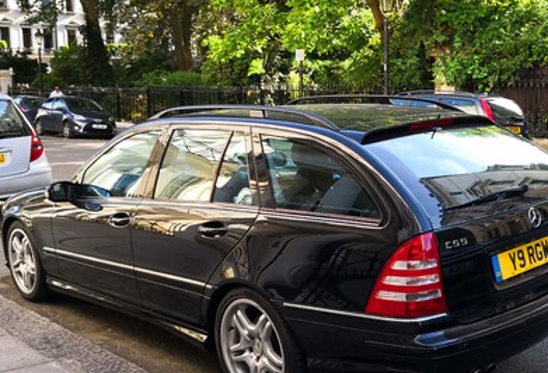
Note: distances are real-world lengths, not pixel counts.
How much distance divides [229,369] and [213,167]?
115cm

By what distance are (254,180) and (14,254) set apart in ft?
10.2

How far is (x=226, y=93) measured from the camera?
2652cm

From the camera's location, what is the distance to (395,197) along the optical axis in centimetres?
333

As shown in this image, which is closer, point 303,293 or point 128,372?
point 303,293

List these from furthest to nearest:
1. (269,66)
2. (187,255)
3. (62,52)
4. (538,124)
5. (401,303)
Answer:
(62,52)
(269,66)
(538,124)
(187,255)
(401,303)

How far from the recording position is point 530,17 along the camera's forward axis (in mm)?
18493

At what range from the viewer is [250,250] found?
3.75 m

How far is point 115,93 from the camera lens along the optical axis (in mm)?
31755

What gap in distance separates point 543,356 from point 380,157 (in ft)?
6.14

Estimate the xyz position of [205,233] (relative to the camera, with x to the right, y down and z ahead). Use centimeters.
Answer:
(-38, 26, 402)

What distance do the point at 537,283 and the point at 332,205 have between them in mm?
1145

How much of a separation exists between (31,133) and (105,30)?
3837 centimetres

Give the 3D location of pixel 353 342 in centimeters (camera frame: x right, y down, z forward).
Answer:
(37, 73, 334)

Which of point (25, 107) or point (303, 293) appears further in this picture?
point (25, 107)

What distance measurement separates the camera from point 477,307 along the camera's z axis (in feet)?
10.9

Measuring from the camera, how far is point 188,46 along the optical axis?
118 ft

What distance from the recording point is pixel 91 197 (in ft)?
16.5

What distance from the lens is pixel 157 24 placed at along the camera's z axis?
38.2 m

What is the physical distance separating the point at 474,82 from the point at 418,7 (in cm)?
264

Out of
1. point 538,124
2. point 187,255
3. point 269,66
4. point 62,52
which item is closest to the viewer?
point 187,255

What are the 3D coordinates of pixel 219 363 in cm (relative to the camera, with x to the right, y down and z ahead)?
(-32, 104, 426)

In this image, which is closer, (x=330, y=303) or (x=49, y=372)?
(x=330, y=303)
